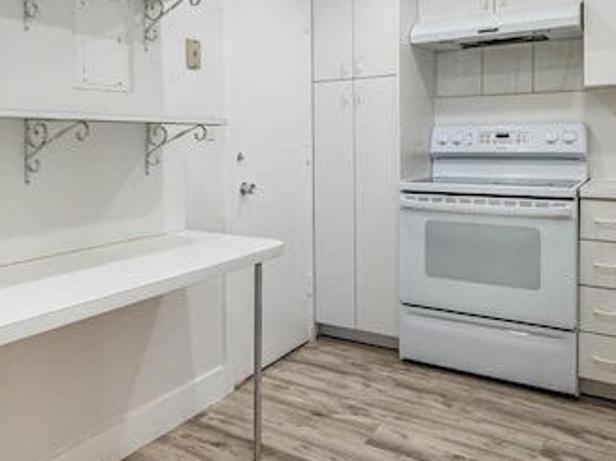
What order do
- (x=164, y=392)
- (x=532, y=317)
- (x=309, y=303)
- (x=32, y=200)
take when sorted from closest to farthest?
(x=32, y=200) < (x=164, y=392) < (x=532, y=317) < (x=309, y=303)

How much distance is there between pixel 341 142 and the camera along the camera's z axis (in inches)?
144

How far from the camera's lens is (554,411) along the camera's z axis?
10.0ft

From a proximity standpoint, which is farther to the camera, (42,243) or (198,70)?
(198,70)

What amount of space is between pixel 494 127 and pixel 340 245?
1139 mm

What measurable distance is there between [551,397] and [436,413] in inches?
25.2

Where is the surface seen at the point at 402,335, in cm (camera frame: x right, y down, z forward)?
(50, 58, 354)

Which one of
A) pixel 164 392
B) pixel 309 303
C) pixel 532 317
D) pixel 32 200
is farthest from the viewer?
pixel 309 303

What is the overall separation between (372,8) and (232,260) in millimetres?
2099

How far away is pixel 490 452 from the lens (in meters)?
2.61

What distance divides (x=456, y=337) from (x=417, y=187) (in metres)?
0.83

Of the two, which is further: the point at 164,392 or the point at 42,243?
the point at 164,392

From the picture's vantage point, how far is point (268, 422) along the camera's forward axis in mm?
2724

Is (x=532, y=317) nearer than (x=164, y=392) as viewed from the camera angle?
No

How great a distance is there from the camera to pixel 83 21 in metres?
2.04

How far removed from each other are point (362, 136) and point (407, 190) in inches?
16.8

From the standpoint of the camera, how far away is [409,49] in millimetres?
3576

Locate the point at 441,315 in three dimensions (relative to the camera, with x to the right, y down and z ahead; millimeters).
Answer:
(690, 447, 3428)

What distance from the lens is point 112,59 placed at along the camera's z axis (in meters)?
2.17

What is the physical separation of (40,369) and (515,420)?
81.9 inches

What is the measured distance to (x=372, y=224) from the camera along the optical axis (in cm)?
365

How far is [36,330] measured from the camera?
1286 mm

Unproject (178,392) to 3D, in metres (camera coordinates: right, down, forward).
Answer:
(-0.58, 0.71, 2.62)
